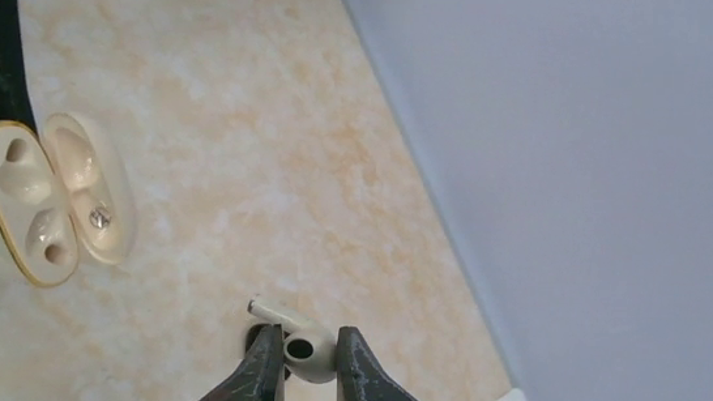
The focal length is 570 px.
**How far is the fingertip position from the whitish earbud seen at <311, 342>?**
About 0.8 cm straight-line.

**Is the fingertip distance to the cream charging case seen at <46, 186> shorter than 5 cm?**
Nope

**tcp to the lid seen at <85, 160> along the approach axis, how far**
About 5.7 cm along the axis.

**To grab the lid seen at <85, 160>, do I steer left or right?**
Left, that's it.

